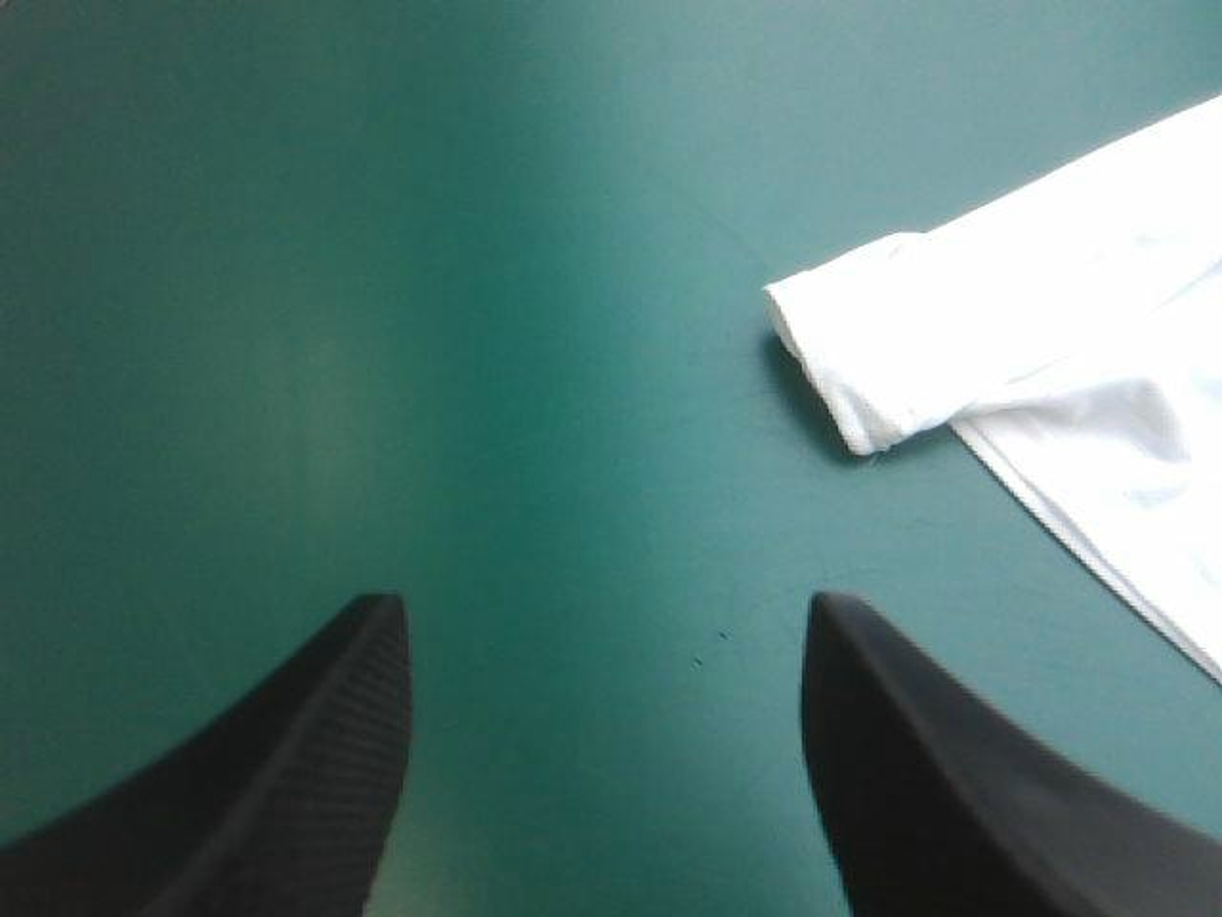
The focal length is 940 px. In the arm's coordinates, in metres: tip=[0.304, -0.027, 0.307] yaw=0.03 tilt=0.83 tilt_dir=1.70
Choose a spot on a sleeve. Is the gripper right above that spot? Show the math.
Sleeve: at (913, 329)
Going straight down, the gripper lands at: (691, 803)
Gap right in the image ≈ 0.104 m
Gap up in the image ≈ 0.178 m
Image right, in the arm's axes = (cos(yaw), sin(yaw)) = (cos(0.03), sin(0.03)) = (1.000, 0.030)
Image up, in the arm's axes = (-sin(yaw), cos(yaw)) = (-0.030, 1.000)
Move = gap right × image right + gap up × image up = 0.104 × (1.000, 0.030) + 0.178 × (-0.030, 1.000) = (0.099, 0.181) m
New position = tip + move = (0.304, -0.027) + (0.099, 0.181) = (0.403, 0.154) m
Distance to move = √(0.099² + 0.181²) = 0.206 m
Lined up (within 0.02 m)? 0.206 ≥ 0.02, so no
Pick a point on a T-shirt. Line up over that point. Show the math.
T-shirt: at (1051, 323)
Going straight down, the gripper lands at: (691, 803)
Gap right in the image ≈ 0.158 m
Gap up in the image ≈ 0.176 m
Image right, in the arm's axes = (cos(yaw), sin(yaw)) = (cos(0.03), sin(0.03)) = (1.000, 0.030)
Image up, in the arm's axes = (-sin(yaw), cos(yaw)) = (-0.030, 1.000)
Move = gap right × image right + gap up × image up = 0.158 × (1.000, 0.030) + 0.176 × (-0.030, 1.000) = (0.153, 0.181) m
New position = tip + move = (0.304, -0.027) + (0.153, 0.181) = (0.457, 0.154) m
Distance to move = √(0.153² + 0.181²) = 0.237 m
Lined up before the move (within 0.02 m)? 0.237 ≥ 0.02, so no
